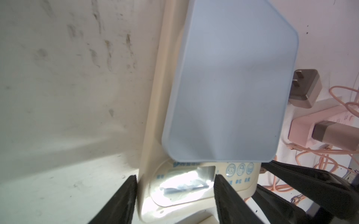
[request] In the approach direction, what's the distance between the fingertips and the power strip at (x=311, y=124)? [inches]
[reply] roughly 4.4 inches
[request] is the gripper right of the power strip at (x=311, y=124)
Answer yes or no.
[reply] no
